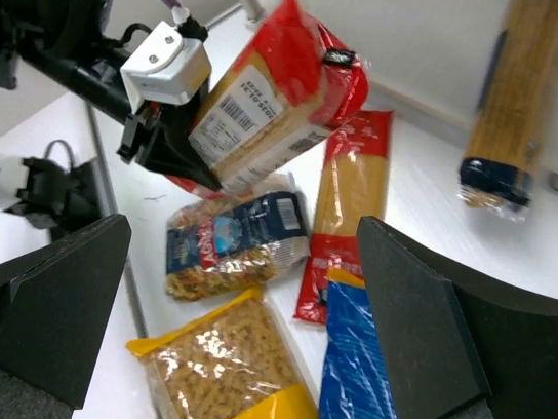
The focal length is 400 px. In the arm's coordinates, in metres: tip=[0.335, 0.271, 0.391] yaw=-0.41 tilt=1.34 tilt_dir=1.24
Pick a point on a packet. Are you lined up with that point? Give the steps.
Packet: pixel (294, 83)
Spot straight below the gripper: (353, 318)
Gap right in the image ≈ 0.009 m (as if seen from straight overhead; perspective puts the point's pixel left of the landing spot)
Gap up in the image ≈ 0.107 m
Image right, in the arm's axes = (cos(yaw), sin(yaw)) = (cos(-0.41), sin(-0.41)) = (0.917, -0.399)
Image up, in the arm's axes = (-sin(yaw), cos(yaw)) = (0.399, 0.917)
Move = gap right · image right + gap up · image up = 0.009 · (0.917, -0.399) + 0.107 · (0.399, 0.917) = (0.051, 0.095) m
Goal = tip + move = (0.335, 0.271) + (0.051, 0.095) = (0.386, 0.366) m
Distance to move = √(0.051² + 0.095²) = 0.108 m
Lined up (within 0.02 m)? 0.108 ≥ 0.02, so no
